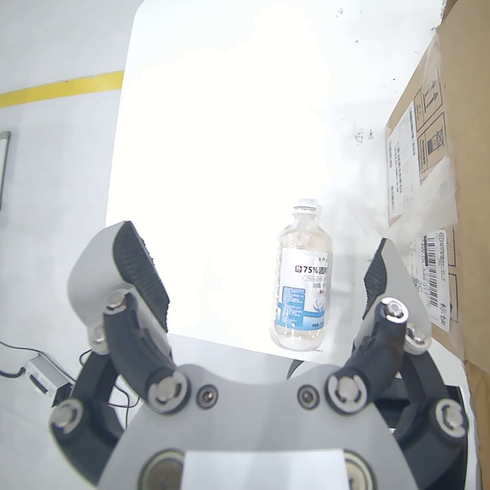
**Is the bottle over 10 centimetres wide?**
No

**Taking the bottle as the fixed target, in which direction, right or left, must the white printed sticker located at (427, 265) travel within the frame?**
Left

